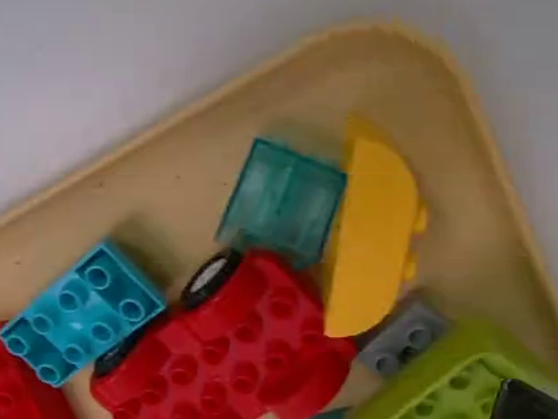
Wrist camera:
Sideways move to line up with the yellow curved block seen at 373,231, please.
4.1 centimetres right
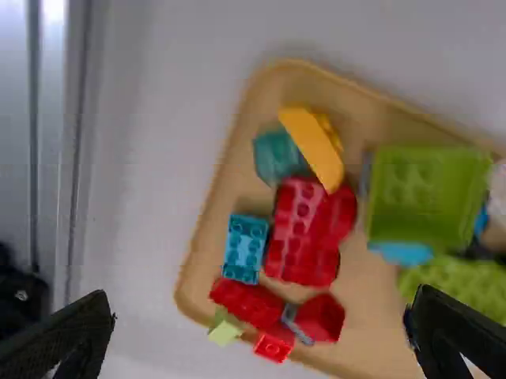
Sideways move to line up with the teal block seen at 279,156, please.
1.4 centimetres right
